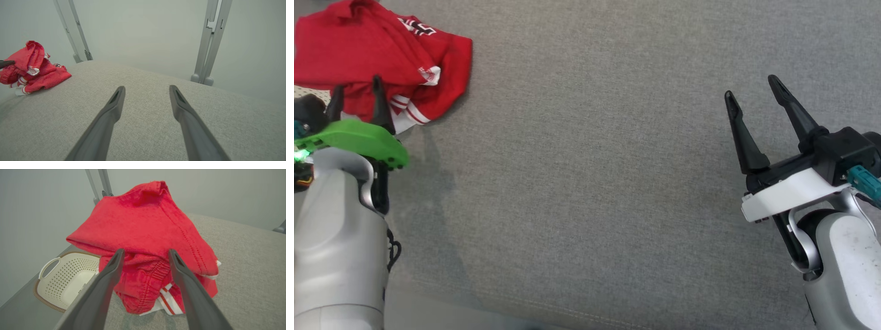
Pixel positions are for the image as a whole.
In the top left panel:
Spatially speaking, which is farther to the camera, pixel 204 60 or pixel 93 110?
pixel 204 60

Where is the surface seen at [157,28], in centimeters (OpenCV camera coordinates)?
(7.7, -27.1, 57.6)

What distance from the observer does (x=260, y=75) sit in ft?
1.414

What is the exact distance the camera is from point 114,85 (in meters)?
0.321

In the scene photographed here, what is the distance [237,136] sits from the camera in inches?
6.85

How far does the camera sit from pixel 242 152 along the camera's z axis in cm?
15.3

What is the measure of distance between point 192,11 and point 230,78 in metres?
0.344

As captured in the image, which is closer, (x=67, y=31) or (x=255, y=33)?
(x=255, y=33)

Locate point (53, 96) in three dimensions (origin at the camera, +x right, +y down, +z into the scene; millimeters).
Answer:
(-248, 44, 300)

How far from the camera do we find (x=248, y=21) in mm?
377

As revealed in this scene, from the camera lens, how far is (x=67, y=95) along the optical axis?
0.294 meters

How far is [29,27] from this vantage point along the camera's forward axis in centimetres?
68.8

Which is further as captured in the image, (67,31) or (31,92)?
(67,31)

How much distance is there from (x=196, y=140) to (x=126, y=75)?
1.049ft

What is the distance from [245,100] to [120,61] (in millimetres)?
779

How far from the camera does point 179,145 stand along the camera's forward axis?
0.554 ft

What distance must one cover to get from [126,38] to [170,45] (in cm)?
30.3

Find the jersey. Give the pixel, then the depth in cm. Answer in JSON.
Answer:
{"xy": [33, 69], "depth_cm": 30.1}
